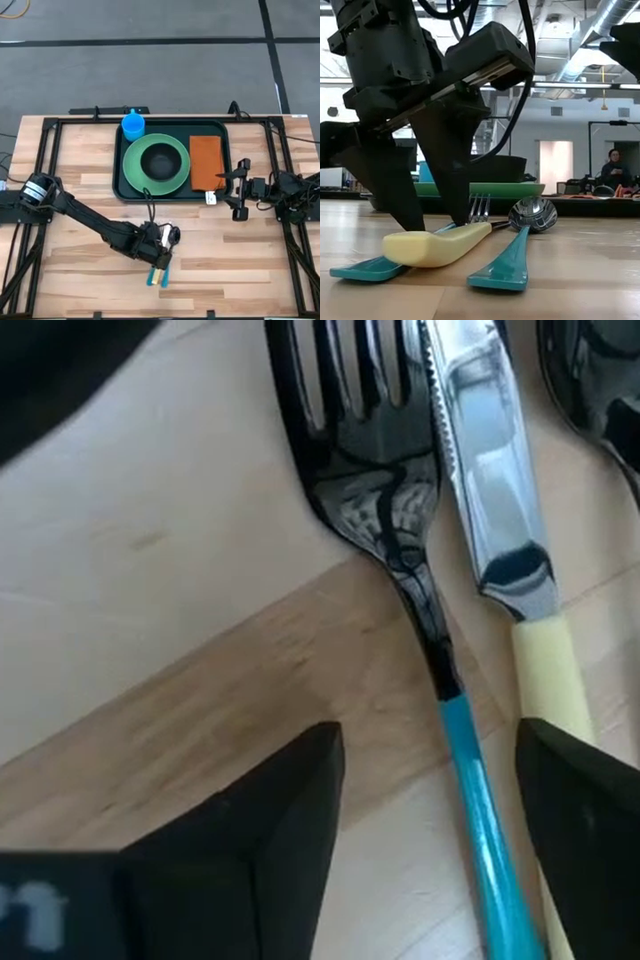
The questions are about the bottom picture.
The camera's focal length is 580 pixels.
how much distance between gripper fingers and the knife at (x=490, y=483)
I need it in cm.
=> 4.9 centimeters from the fingertips.
